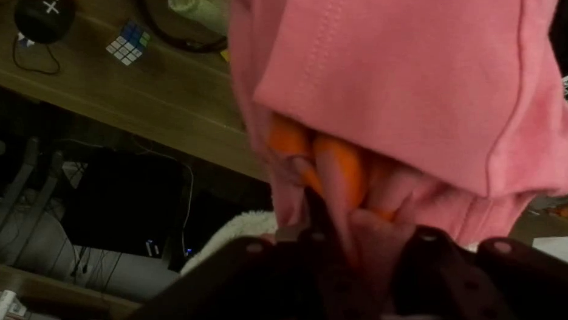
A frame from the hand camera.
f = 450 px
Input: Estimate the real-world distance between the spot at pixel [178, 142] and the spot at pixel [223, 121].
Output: Around 6.6 inches
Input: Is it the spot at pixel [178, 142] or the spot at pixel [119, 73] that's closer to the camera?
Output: The spot at pixel [119, 73]
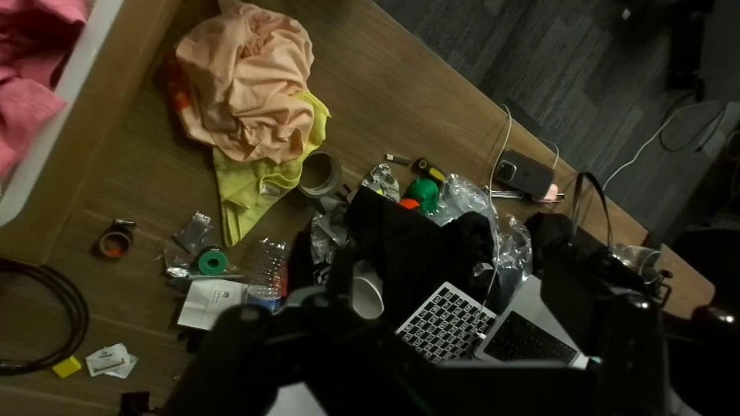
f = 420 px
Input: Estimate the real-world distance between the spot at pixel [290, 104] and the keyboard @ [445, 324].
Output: Around 20.8 inches
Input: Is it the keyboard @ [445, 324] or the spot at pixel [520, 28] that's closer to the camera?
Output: The keyboard @ [445, 324]
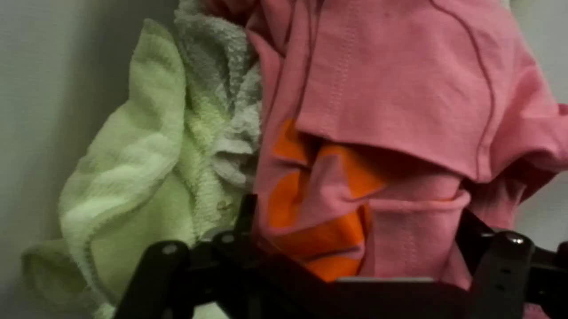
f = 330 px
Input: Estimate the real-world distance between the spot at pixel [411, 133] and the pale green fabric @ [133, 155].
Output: Around 4.6 inches
